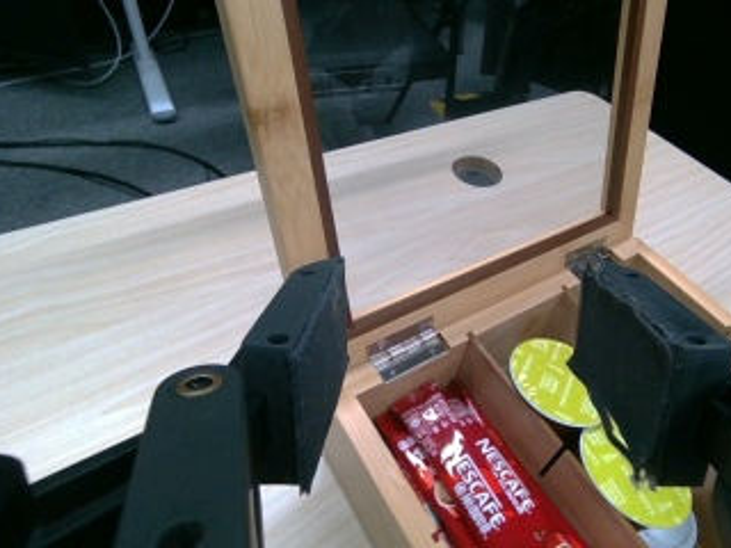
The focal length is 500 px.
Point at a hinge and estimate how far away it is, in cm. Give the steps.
Pixel: (410, 348)
Edges: (375, 364), (439, 334)
Size in the image = √((439 − 375)² + (364 − 334)²) = 71 px
Real size ≈ 3.6 cm
Depth = focal length × real size / size in the image = 500 × 3.6 / 71 = 25.4 cm
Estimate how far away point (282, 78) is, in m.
0.167
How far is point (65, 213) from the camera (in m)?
1.206
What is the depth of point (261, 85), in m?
0.165
